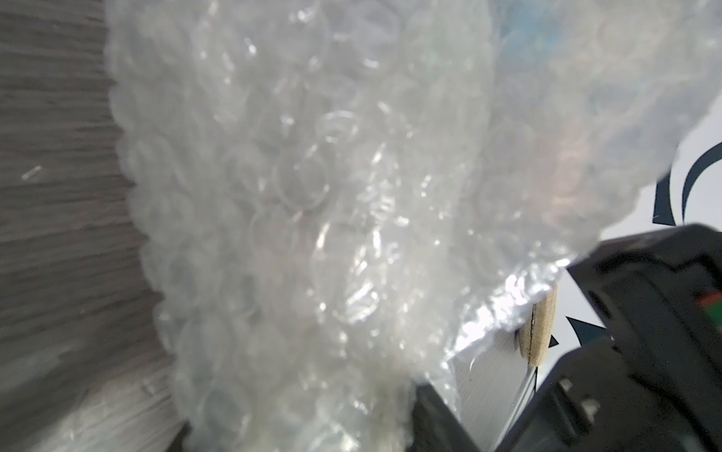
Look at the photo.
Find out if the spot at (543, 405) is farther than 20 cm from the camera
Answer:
no
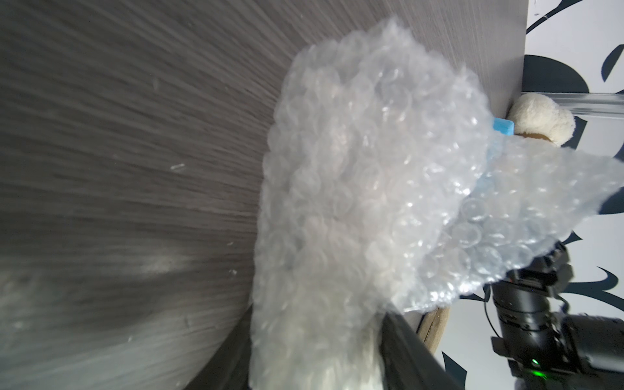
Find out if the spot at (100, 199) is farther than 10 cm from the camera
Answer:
no
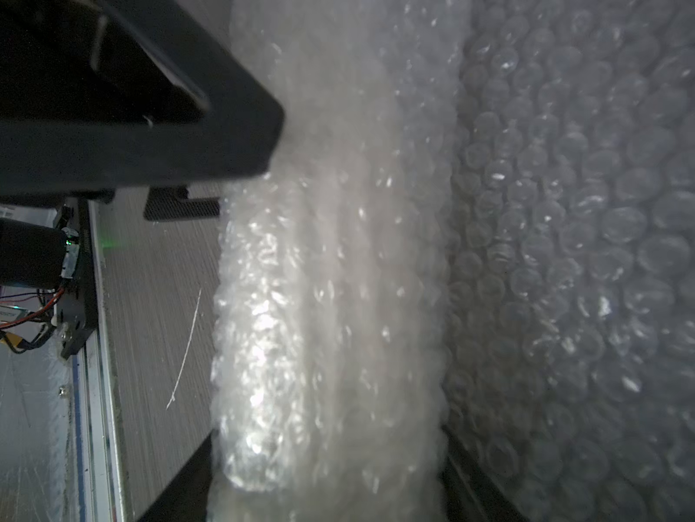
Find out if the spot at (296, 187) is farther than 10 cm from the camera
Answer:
no
